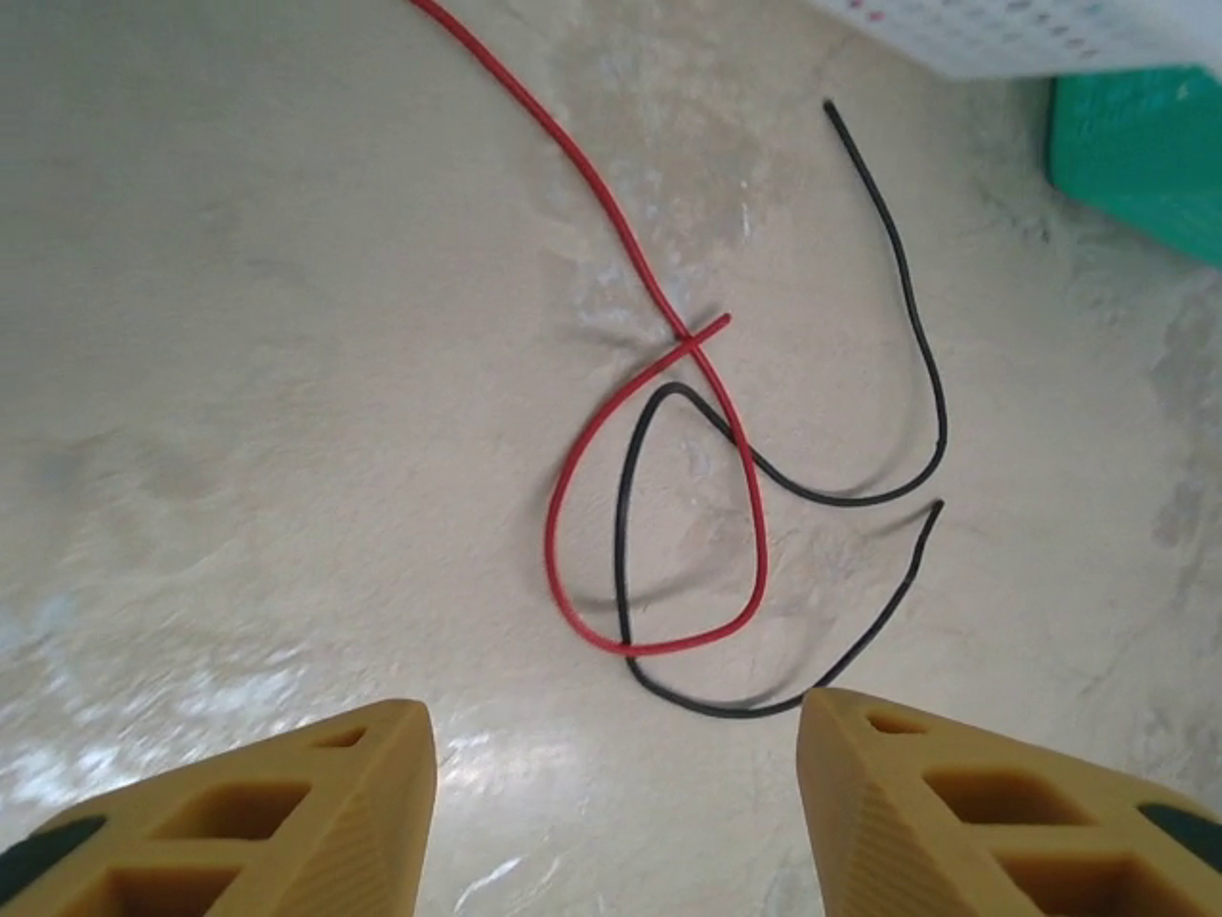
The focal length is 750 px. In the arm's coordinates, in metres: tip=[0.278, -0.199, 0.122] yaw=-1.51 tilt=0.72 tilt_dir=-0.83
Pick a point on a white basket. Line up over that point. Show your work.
White basket: pixel (969, 39)
Going straight down, the gripper lands at: (365, 583)
Gap right in the image ≈ 0.178 m
Gap up in the image ≈ 0.163 m
Image right, in the arm's axes = (cos(yaw), sin(yaw)) = (cos(-1.51), sin(-1.51)) = (0.061, -0.998)
Image up, in the arm's axes = (-sin(yaw), cos(yaw)) = (0.998, 0.061)
Move = gap right × image right + gap up × image up = 0.178 × (0.061, -0.998) + 0.163 × (0.998, 0.061) = (0.174, -0.168) m
New position = tip + move = (0.278, -0.199) + (0.174, -0.168) = (0.452, -0.367) m
Length of the move = √(0.174² + (-0.168)²) = 0.242 m
Lined up before the move (within 0.02 m)? 0.242 ≥ 0.02, so no
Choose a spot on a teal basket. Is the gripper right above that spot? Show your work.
Teal basket: pixel (1135, 138)
Going straight down, the gripper lands at: (365, 583)
Gap right in the image ≈ 0.285 m
Gap up in the image ≈ 0.154 m
Image right, in the arm's axes = (cos(yaw), sin(yaw)) = (cos(-1.51), sin(-1.51)) = (0.061, -0.998)
Image up, in the arm's axes = (-sin(yaw), cos(yaw)) = (0.998, 0.061)
Move = gap right × image right + gap up × image up = 0.285 × (0.061, -0.998) + 0.154 × (0.998, 0.061) = (0.171, -0.275) m
New position = tip + move = (0.278, -0.199) + (0.171, -0.275) = (0.449, -0.474) m
Length of the move = √(0.171² + (-0.275)²) = 0.324 m
Lined up (within 0.02 m)? 0.324 ≥ 0.02, so no
